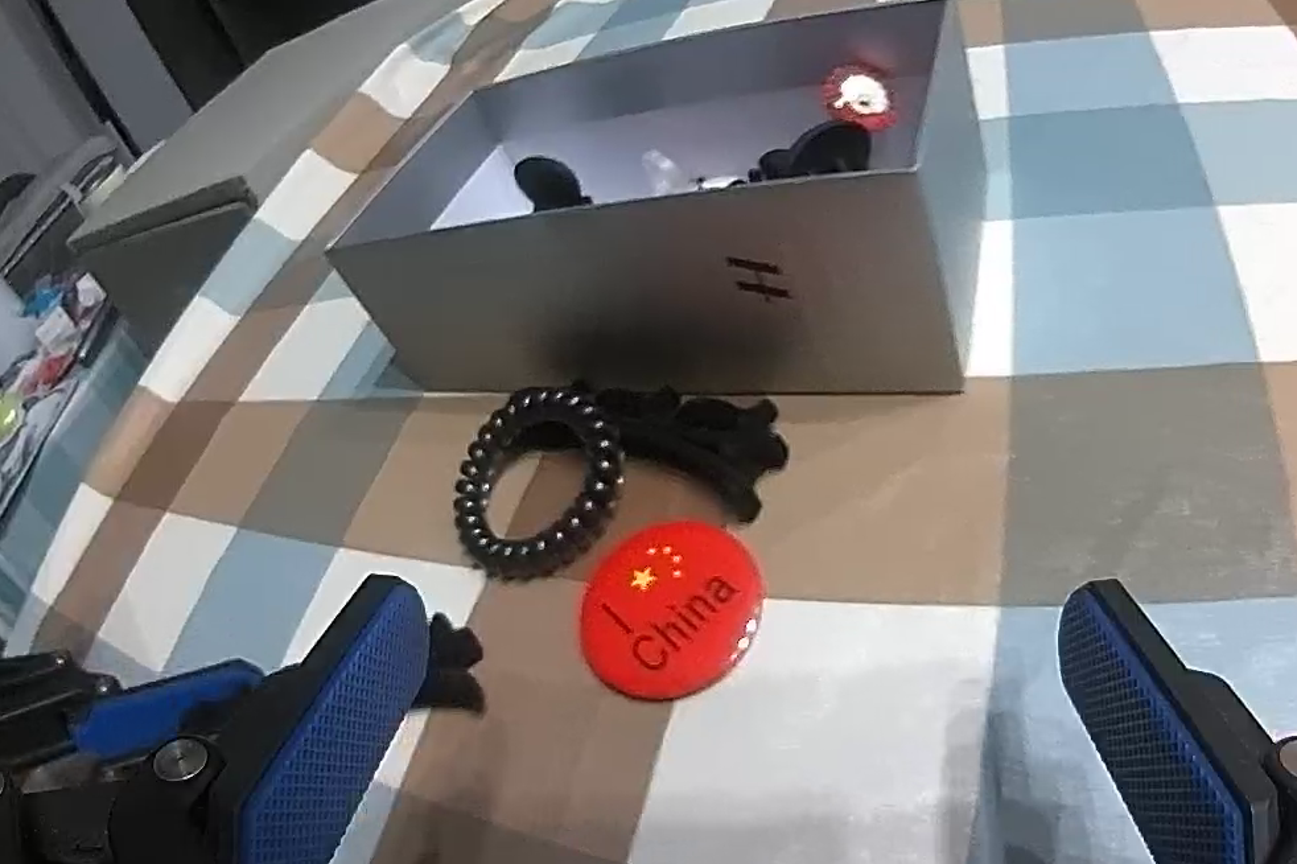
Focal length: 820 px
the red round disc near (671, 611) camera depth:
16.9 centimetres
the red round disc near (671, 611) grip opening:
4.3 centimetres
